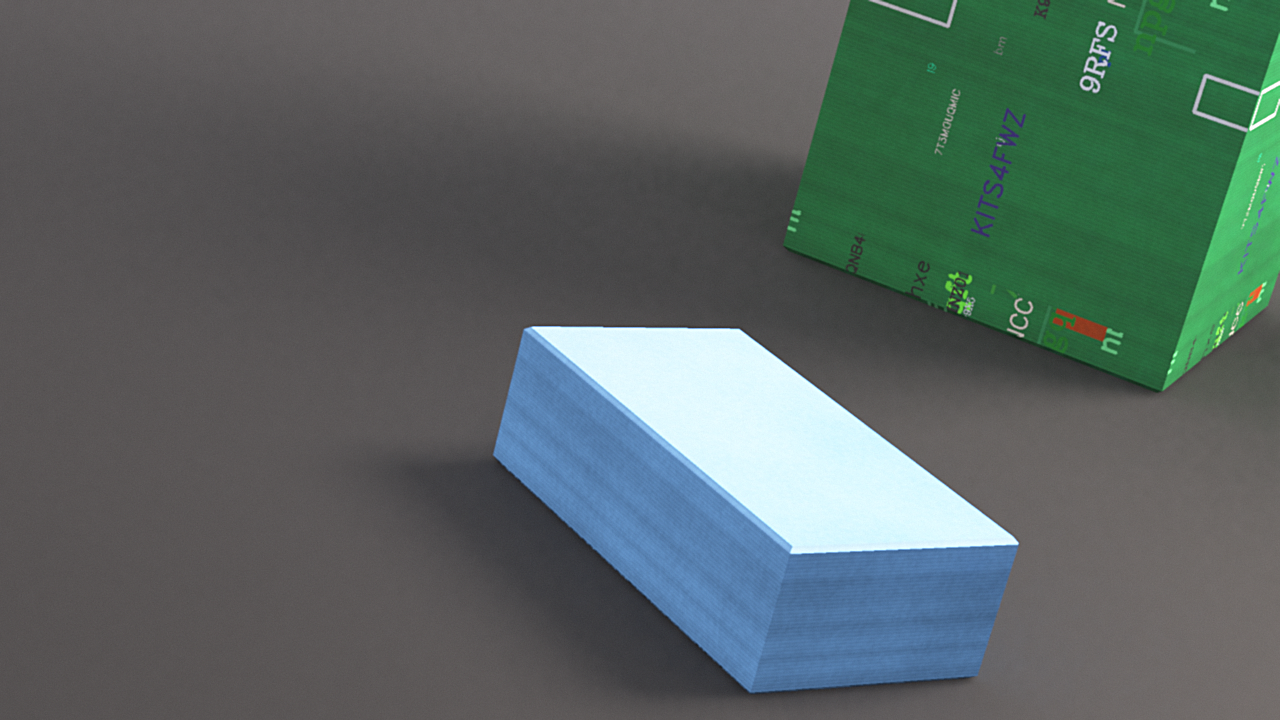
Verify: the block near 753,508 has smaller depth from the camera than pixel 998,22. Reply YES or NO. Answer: YES.
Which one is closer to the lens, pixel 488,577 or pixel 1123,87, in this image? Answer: Pixel 488,577.
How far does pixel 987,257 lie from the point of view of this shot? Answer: About 47.8cm.
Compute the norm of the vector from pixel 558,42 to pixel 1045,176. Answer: About 14.3cm.
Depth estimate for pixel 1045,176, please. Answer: About 47.0cm.
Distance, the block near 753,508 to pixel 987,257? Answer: About 15.1cm.
